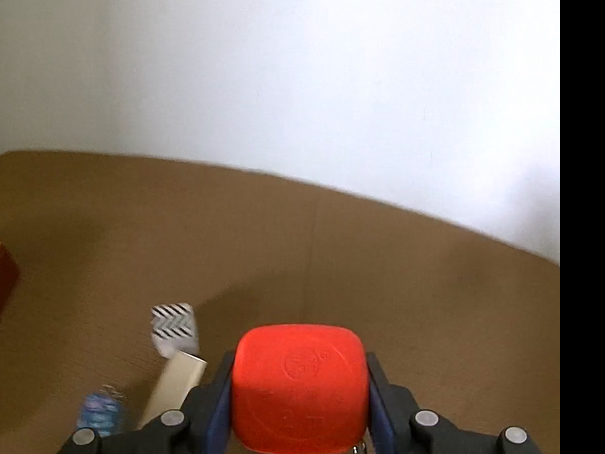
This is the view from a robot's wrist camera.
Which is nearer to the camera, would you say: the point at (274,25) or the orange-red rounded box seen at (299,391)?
orange-red rounded box seen at (299,391)

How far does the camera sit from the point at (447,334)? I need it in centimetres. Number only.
29.4

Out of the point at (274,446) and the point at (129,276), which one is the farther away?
point at (129,276)

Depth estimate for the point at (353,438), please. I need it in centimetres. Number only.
8.0

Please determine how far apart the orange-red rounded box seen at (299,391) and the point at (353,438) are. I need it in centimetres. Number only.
2.4

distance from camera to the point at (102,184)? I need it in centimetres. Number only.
42.1

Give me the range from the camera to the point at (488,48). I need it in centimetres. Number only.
26.7

